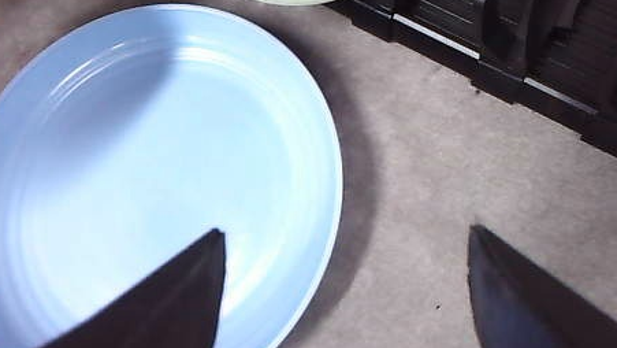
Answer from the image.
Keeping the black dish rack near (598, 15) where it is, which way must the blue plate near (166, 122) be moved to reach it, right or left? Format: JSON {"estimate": "right"}
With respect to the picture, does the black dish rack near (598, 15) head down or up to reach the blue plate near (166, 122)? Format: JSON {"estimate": "down"}
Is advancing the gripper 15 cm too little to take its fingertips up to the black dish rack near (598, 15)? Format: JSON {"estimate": true}
